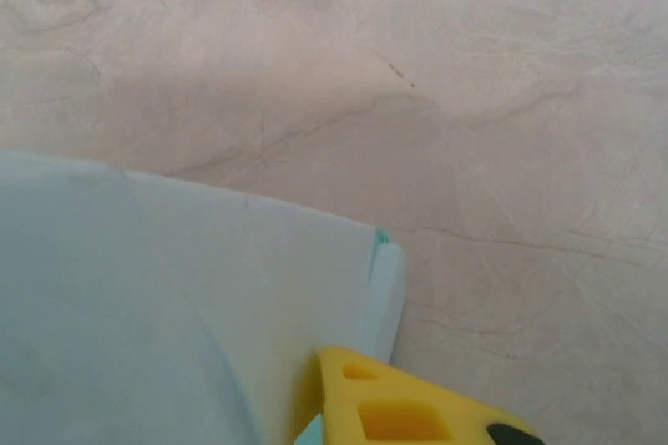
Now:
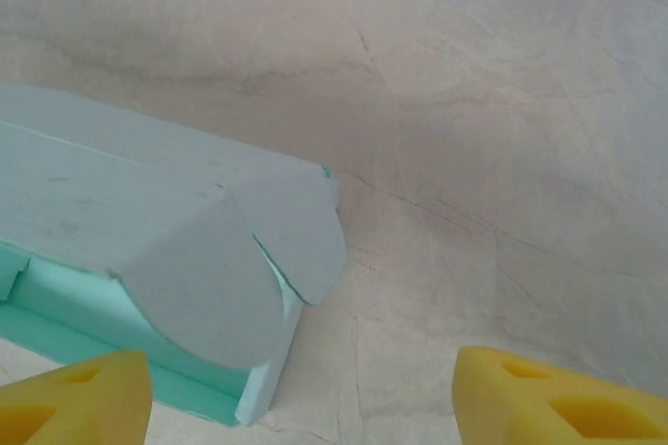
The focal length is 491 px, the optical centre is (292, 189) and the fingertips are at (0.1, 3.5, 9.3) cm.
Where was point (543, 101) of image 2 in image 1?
[663, 68]
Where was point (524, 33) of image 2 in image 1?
[594, 2]
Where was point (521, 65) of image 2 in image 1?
[609, 37]
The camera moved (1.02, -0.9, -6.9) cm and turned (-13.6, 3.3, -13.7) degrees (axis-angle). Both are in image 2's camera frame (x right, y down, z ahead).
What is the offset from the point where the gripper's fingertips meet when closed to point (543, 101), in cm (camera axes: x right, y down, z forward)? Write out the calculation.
Same point in image 1: (663, 68)
Lens distortion: small
Corrected for the turn = (663, 68) rotated by (13.6, -3.3, 13.7) degrees = (675, 38)
Disparity in x = 675 - 543 = 132 px
Pixels from centre = 675 - 292 = 383 px
Depth = (focal length * move right - pixels from centre * move ahead) / disparity = (491 * 1.02 - 383 * (-6.9)) / 132 = (500.82 - (-2642.7)) / 132 = 3143.52 / 132 = 23.8 cm
Right of the camera = (x - centre x) * depth / focal length = (543 - 292) * 23.8 / 491 = 12.2 cm
Down from the camera = (y - centre y) * depth / focal length = (101 - 189) * 23.8 / 491 = -4.3 cm
Offset = (right, down, depth) - fingertips = (12.2, -4.3, 23.8) - (0.1, 3.5, 9.3) = (12.1, -7.8, 14.5) cm
If I closed now, would that point be between the fingertips? no
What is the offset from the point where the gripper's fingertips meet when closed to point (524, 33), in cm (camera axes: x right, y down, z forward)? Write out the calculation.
Same point in image 1: (594, 2)
Lens distortion: small
Corrected for the turn = (594, 2) rotated by (13.6, -3.3, 13.7) degrees = (638, -52)
Disparity in x = 638 - 524 = 114 px
Pixels from centre = 638 - 292 = 346 px
Depth = (focal length * move right - pixels from centre * move ahead) / disparity = (491 * 1.02 - 346 * (-6.9)) / 114 = (500.82 - (-2387.4)) / 114 = 2888.22 / 114 = 25.3 cm
Right of the camera ≈ 12.1 cm
Down from the camera ≈ -8.2 cm
Offset = (right, down, depth) - fingertips = (12.1, -8.2, 25.3) - (0.1, 3.5, 9.3) = (12.0, -11.7, 16.0) cm
If I closed now, would that point be between the fingertips? no
